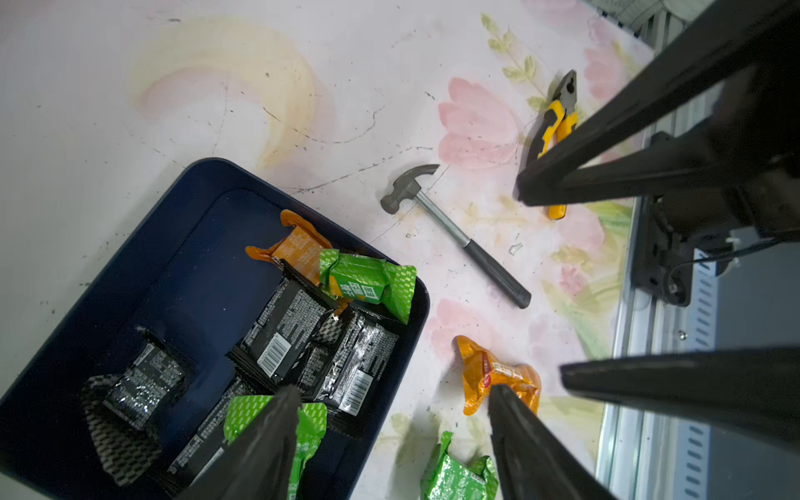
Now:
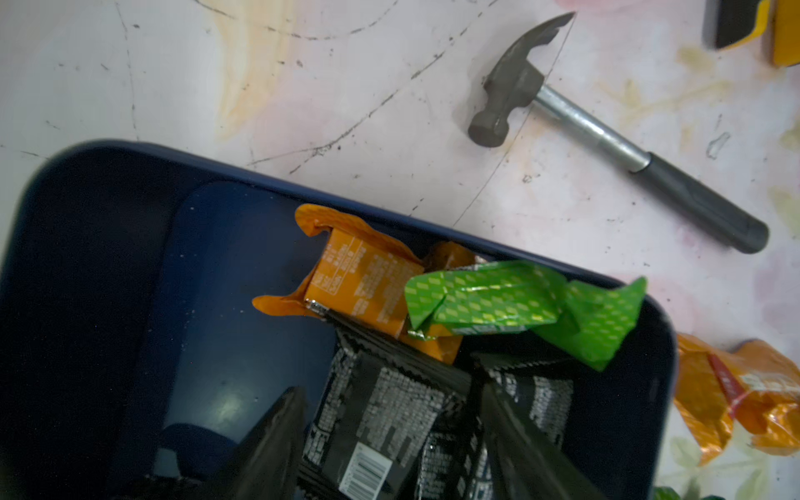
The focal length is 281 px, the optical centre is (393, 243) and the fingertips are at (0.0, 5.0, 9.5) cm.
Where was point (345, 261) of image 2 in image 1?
[298, 242]
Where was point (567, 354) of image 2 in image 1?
[392, 313]
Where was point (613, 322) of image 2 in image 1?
[403, 285]
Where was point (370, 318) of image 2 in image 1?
[303, 273]
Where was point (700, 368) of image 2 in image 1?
[478, 359]
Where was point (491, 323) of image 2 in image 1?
[356, 280]
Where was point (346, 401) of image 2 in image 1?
[277, 306]
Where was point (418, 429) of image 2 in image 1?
[309, 325]
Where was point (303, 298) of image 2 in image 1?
[271, 254]
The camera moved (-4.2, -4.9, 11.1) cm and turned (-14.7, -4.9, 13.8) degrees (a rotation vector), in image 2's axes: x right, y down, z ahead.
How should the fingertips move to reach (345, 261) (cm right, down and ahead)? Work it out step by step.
In image 1: (298, 242)
Lens distortion: small
Corrected for the turn = (298, 242) rotated by (14.7, 4.9, -13.8) degrees = (316, 190)
Disparity in y = 190 - 261 = -71 px
Pixels from centre = 190 - 243 = -53 px
Depth = (focal length · move down - pixels from centre · move ahead) / disparity = (281 · (-4.9) - (-53) · 11.1) / (-71) = (-1376.9 - (-588.3)) / (-71) = -788.6 / (-71) = 11.1 cm
Right of the camera = (x - centre x) · depth / focal length = (345 - 393) · 11.1 / 281 = -1.9 cm
Down from the camera = (y - centre y) · depth / focal length = (261 - 243) · 11.1 / 281 = 0.7 cm
Offset = (right, down, depth) - fingertips = (-1.9, 0.7, 11.1) - (0.0, 5.0, 9.5) = (-1.9, -4.3, 1.6) cm
Is that point where the fingertips would close? no
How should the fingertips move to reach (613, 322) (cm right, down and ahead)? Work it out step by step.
In image 1: (403, 285)
Lens distortion: small
Corrected for the turn = (403, 285) rotated by (14.7, 4.9, -13.8) degrees = (428, 207)
Disparity in x = 428 - 613 = -185 px
Pixels from centre = 428 - 393 = 35 px
Depth = (focal length · move right - pixels from centre · move ahead) / disparity = (281 · (-4.2) - 35 · 11.1) / (-185) = (-1180.2 - 388.5) / (-185) = -1568.7 / (-185) = 8.5 cm
Right of the camera ≈ 6.7 cm
Down from the camera ≈ 2.2 cm
Offset = (right, down, depth) - fingertips = (6.7, 2.2, 8.5) - (0.0, 5.0, 9.5) = (6.7, -2.8, -1.0) cm
Is that point where the fingertips would close? no
